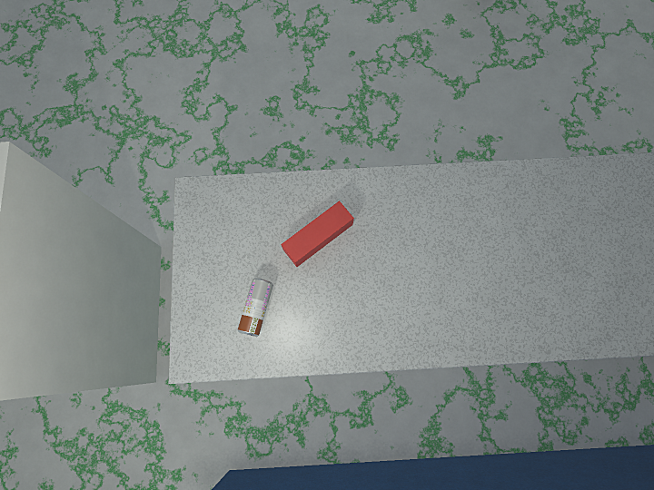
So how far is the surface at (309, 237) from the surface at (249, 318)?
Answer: around 241 mm
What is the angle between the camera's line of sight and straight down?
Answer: around 15 deg
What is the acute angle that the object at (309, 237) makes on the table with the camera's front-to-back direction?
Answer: around 52 deg
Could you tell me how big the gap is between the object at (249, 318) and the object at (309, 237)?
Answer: around 73 mm
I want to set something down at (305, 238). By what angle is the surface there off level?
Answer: around 0 deg
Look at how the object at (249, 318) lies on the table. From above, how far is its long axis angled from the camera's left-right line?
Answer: around 76 deg
